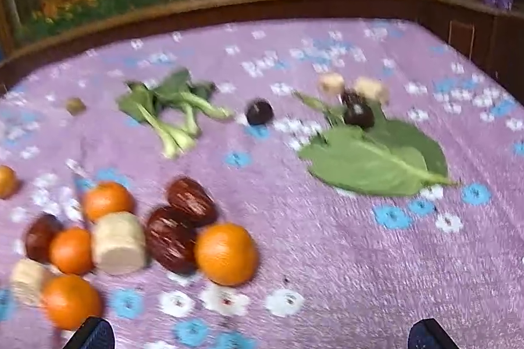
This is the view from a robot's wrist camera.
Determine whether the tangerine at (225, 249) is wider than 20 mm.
Yes

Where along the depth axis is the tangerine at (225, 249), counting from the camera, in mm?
194

